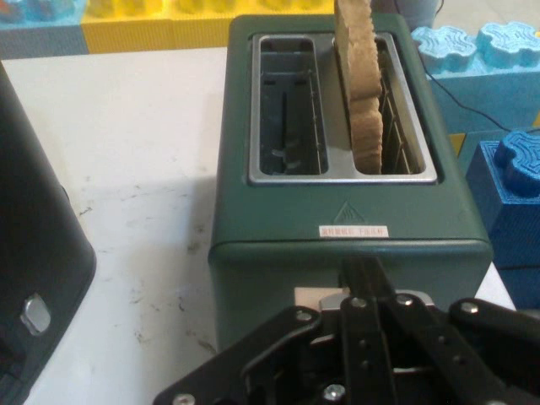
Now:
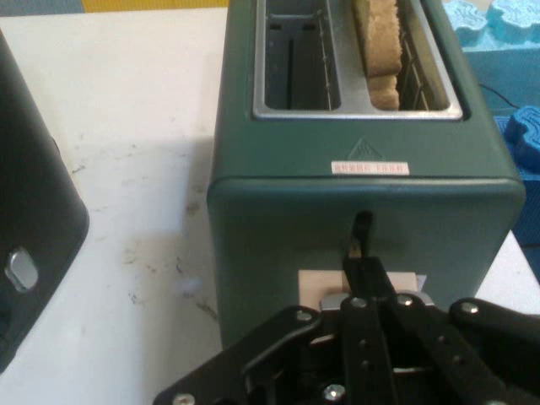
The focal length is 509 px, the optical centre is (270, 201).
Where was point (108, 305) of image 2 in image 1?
[115, 344]
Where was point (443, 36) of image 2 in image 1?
[420, 97]
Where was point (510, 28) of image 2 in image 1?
[499, 53]
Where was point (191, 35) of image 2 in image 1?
[190, 76]
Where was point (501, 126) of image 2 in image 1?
[491, 151]
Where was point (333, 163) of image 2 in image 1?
[321, 227]
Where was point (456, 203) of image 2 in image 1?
[431, 262]
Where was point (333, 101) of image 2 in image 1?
[322, 163]
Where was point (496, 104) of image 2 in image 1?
[487, 126]
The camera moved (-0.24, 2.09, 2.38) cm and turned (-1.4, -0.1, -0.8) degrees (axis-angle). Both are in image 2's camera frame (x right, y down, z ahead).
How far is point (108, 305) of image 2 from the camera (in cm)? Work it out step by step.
Same point in image 1: (115, 344)
Lens distortion: small
Corrected for the turn = (115, 344) rotated by (1.4, 0.1, 0.8) degrees = (115, 328)
Shift in y = 328 - 305 = 23 px
Pixels from centre = 328 - 201 = 127 px
Depth = (focal length * move down - pixels from centre * move ahead) / shift = (509 * 2.09 - 127 * 2.38) / 23 = (1063.81 - 302.26) / 23 = 761.55 / 23 = 33.1 cm
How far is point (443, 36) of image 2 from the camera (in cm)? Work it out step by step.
Same point in image 1: (420, 97)
Lens distortion: small
Corrected for the turn = (420, 97) rotated by (1.4, 0.1, 0.8) degrees = (423, 86)
Shift in y = 86 - 36 = 50 px
Pixels from centre = 86 - 201 = -115 px
Depth = (focal length * move down - pixels from centre * move ahead) / shift = (509 * 2.09 - (-115) * 2.38) / 50 = (1063.81 - (-273.7)) / 50 = 1337.51 / 50 = 26.8 cm
